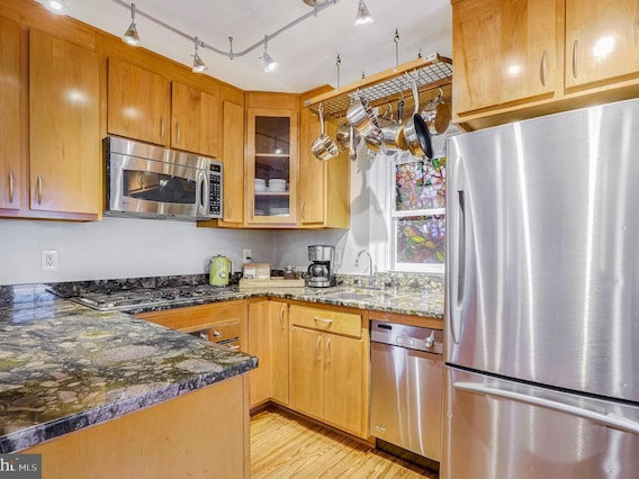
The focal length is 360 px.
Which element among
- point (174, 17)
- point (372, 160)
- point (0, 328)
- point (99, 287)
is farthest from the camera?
point (372, 160)

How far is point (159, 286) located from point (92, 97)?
1235 mm

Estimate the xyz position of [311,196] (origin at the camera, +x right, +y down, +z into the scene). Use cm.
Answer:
(-6, -31, 259)

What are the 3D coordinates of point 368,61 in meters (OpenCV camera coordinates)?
(0.29, -1.07, 2.14)

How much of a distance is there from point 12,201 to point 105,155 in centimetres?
48

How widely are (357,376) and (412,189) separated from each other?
4.27 ft

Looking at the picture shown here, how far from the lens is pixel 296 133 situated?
266 centimetres

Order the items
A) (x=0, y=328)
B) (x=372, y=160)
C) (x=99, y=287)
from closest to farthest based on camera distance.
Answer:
(x=0, y=328)
(x=99, y=287)
(x=372, y=160)

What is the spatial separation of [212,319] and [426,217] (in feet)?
5.04

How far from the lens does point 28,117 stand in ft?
5.61

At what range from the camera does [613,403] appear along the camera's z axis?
1112 millimetres

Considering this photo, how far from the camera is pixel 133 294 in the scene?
2197 mm

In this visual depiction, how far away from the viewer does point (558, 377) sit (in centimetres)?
119

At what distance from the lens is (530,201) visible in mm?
1254

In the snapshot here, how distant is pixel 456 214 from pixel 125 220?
6.71ft

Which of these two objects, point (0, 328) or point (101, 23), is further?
point (101, 23)

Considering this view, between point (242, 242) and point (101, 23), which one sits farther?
point (242, 242)

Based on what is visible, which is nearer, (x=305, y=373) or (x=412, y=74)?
(x=412, y=74)

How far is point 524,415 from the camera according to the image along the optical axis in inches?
49.6

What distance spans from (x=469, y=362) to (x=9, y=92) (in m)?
2.32

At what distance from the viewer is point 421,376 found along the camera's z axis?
5.83 ft

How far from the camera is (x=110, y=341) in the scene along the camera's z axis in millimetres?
1114

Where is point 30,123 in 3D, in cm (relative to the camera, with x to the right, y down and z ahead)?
(-136, -55, 171)
